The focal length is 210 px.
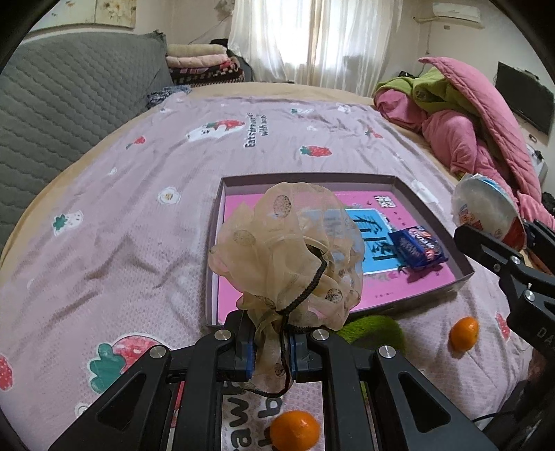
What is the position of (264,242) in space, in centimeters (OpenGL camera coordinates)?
(-0.3, -0.2, -7.2)

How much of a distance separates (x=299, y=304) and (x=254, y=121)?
599 millimetres

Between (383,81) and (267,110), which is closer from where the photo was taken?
(267,110)

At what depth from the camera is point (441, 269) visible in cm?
21.4

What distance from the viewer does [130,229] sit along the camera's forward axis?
0.236 meters

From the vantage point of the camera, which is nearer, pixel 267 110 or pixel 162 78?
pixel 267 110

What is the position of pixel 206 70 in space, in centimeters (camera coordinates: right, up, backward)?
(-55.0, 136.3, -129.3)

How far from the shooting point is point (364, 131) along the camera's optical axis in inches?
22.35

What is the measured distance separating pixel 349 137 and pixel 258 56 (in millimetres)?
2278

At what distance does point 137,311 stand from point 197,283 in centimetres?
7.3

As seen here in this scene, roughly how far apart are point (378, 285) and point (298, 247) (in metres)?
0.171

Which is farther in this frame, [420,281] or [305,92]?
[305,92]

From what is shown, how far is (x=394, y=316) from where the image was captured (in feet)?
0.590

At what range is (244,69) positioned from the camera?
6.051 ft

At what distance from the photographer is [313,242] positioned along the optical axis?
8.5 centimetres

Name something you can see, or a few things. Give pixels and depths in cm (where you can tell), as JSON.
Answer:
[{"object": "green fuzzy ring", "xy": [373, 333]}, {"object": "pink floor", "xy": [430, 279], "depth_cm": 20.5}, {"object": "blue snack packet", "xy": [418, 246], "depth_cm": 20.6}, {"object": "box", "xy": [266, 183]}, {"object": "beige organza drawstring pouch", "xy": [291, 250], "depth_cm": 7.5}]

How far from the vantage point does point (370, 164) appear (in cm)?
42.2

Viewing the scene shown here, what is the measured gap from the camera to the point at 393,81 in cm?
73.9
